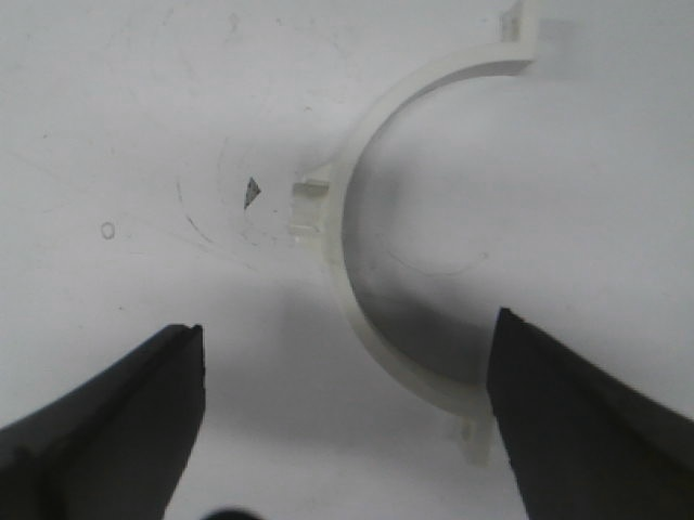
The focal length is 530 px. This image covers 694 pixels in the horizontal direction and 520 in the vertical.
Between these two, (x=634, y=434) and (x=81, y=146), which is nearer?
(x=634, y=434)

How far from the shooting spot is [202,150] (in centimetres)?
18.5

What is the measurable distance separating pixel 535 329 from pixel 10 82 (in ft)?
0.604

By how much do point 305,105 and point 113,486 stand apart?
137 millimetres

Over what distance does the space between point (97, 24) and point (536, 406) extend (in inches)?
7.07

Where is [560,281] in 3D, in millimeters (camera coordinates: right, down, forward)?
(75, 16, 190)

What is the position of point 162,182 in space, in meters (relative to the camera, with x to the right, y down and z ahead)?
(-0.064, -0.019, 0.185)

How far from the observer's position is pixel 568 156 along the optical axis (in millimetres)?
188

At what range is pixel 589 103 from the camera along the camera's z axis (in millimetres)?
188

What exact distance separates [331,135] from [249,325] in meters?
0.073

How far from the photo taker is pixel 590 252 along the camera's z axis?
19.0 centimetres

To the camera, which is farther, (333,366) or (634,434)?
(333,366)

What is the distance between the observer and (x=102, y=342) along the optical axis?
0.611ft

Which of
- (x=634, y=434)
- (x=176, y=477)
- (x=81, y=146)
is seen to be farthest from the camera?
(x=81, y=146)

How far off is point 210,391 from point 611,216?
0.155m

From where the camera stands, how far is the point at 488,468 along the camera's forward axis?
19.2cm

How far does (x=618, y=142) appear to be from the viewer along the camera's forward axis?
0.189 meters

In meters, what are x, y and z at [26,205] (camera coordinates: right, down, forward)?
(-0.110, -0.011, 0.184)

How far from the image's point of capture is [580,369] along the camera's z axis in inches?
3.56

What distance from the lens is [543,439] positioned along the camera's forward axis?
9.7cm

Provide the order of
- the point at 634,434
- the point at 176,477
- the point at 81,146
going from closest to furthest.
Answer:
the point at 634,434 < the point at 176,477 < the point at 81,146

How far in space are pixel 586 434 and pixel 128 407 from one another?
0.071m
